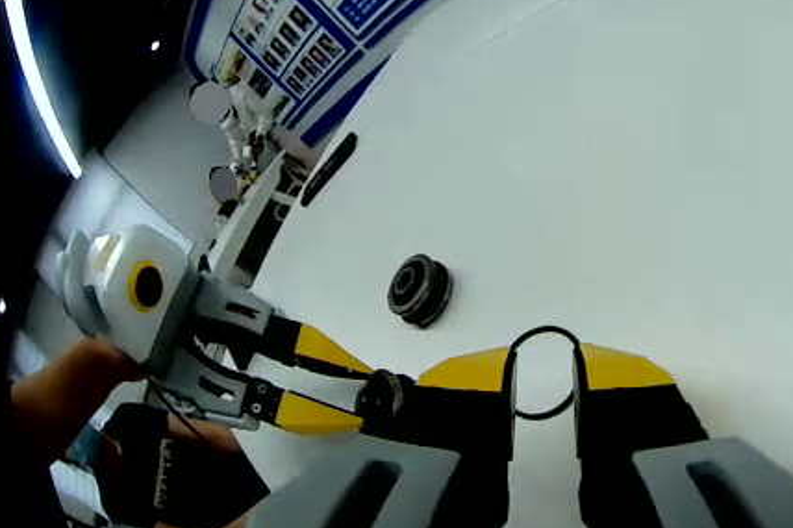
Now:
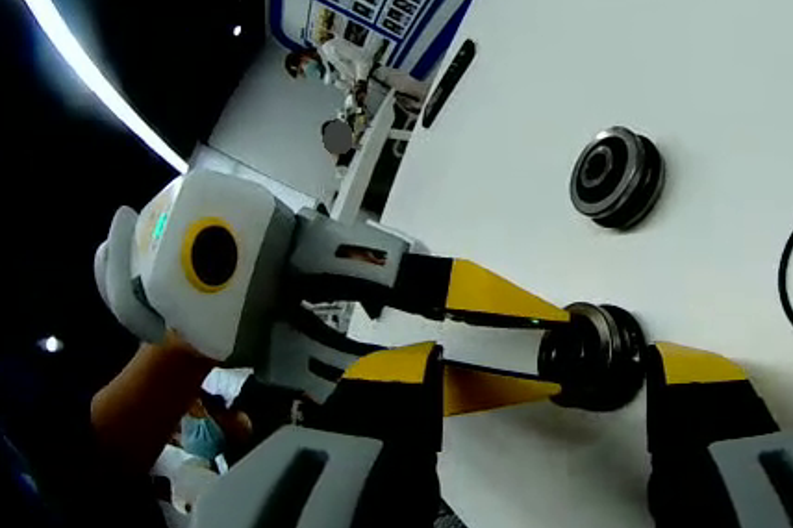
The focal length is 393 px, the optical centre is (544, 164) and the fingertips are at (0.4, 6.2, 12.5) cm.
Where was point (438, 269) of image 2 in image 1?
[292, 328]
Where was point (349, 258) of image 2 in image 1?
[233, 311]
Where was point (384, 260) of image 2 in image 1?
[257, 316]
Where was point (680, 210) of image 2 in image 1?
[456, 320]
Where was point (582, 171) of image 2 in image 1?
[396, 281]
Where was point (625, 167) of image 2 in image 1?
[421, 284]
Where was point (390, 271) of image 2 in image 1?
[260, 324]
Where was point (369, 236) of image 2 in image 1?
[248, 298]
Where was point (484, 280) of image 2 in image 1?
[321, 342]
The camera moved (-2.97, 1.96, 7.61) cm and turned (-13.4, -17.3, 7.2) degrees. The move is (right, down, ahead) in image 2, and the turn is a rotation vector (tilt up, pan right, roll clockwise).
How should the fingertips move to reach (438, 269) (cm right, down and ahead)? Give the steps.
Same point in image 1: (292, 328)
Lens distortion: too large to triangulate
Depth by eye ~ 14.2 cm
Right of the camera ~ -4.0 cm
Down from the camera ~ 4.0 cm
Offset = (right, down, depth) - fingertips = (-4.0, 4.0, 14.2) - (0.4, 6.2, 12.5) = (-4.4, -2.2, 1.7) cm
Between the fingers? no
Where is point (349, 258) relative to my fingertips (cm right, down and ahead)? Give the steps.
Same point in image 1: (233, 311)
Lens distortion: too large to triangulate
Depth by eye ~ 14.8 cm
Right of the camera ~ -8.2 cm
Down from the camera ~ 4.0 cm
Offset = (right, down, depth) - fingertips = (-8.2, 4.0, 14.8) - (0.4, 6.2, 12.5) = (-8.6, -2.2, 2.3) cm
Between the fingers? no
